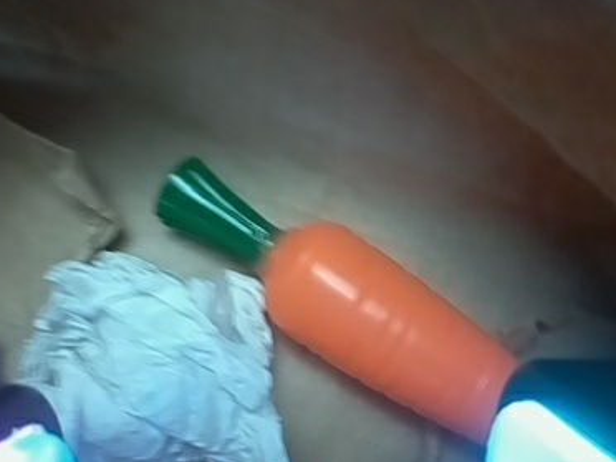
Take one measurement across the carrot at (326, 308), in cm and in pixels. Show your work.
Physical span: about 2.7 cm
Edges: (303, 344), (368, 246)
Span in the image = sqrt((368 - 303)^2 + (344 - 246)^2) = 118 px
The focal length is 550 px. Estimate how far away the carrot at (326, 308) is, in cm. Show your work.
Distance from the camera = focal length * physical span / span in the image = 550 * 2.7 / 118 = 12.6 cm
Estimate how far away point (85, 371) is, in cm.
10.0
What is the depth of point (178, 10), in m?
0.132
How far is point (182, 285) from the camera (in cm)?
9.9
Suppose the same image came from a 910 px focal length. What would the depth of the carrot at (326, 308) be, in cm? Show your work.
Distance from the camera = focal length * physical span / span in the image = 910 * 2.7 / 118 = 20.8 cm
